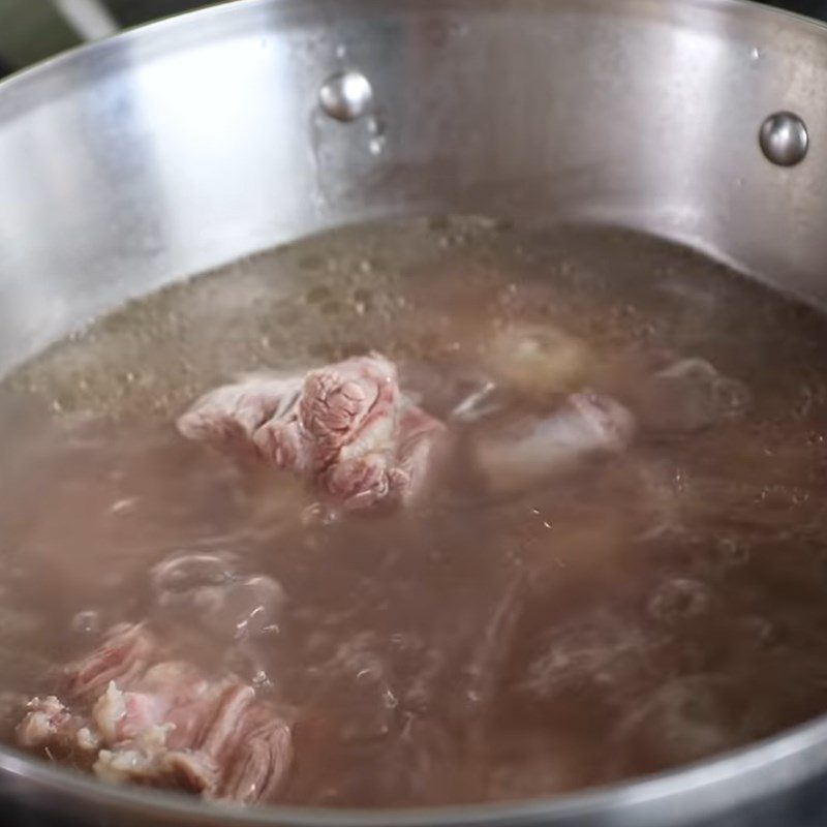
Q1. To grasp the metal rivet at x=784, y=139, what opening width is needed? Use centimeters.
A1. 1.8

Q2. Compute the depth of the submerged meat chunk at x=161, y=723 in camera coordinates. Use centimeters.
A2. 53.0

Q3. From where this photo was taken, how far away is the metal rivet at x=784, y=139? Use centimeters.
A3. 67.8

